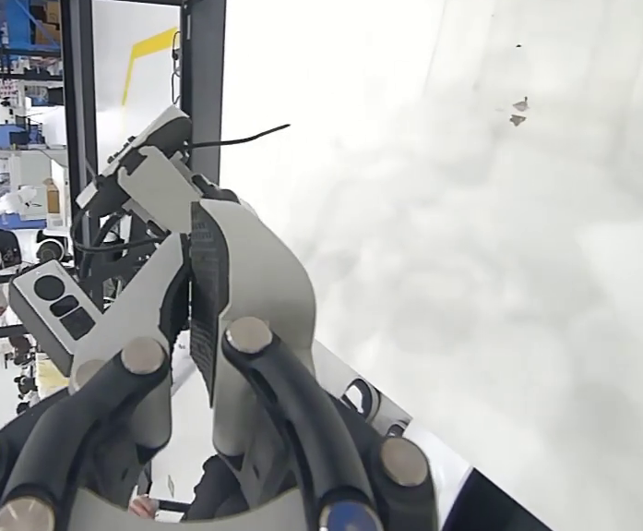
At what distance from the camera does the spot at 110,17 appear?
290.8 centimeters.
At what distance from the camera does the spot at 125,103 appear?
289.1 centimeters.
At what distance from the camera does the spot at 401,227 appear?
39.0 centimeters.
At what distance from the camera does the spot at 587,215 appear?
28.0 centimeters.
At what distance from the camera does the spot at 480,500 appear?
61.6 centimeters.
